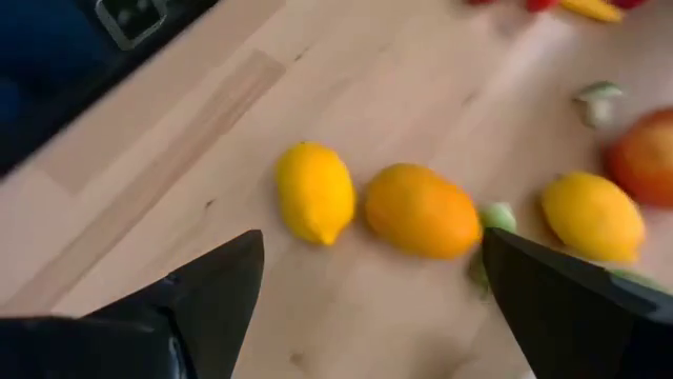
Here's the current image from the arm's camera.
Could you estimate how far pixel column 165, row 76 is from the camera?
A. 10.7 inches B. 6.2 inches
A
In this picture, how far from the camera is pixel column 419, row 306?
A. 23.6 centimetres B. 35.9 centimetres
A
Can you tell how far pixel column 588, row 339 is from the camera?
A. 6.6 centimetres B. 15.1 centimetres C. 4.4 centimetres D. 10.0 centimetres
A
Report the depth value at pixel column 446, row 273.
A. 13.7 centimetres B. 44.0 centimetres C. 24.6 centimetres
C
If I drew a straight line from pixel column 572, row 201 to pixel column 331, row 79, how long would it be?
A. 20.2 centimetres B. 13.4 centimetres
A
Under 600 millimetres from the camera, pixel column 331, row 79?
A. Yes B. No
A
